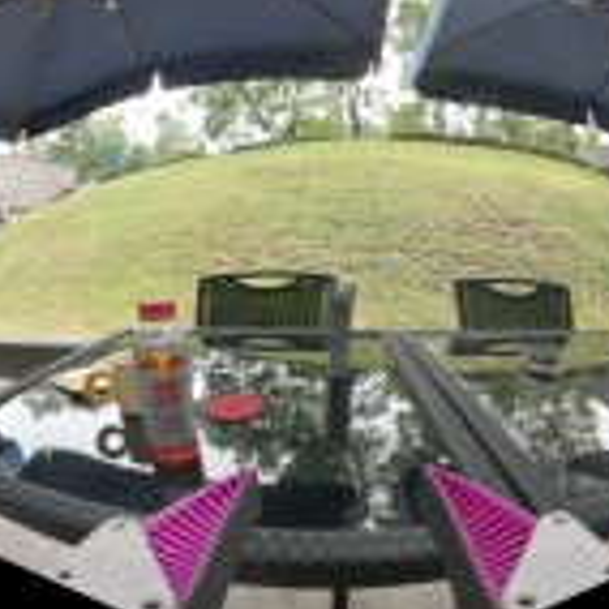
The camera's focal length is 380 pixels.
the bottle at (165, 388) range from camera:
36 centimetres.
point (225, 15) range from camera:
144 centimetres.
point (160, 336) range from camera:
36 centimetres.
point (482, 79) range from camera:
172 centimetres.
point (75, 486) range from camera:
31 centimetres.
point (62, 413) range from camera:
48 centimetres.
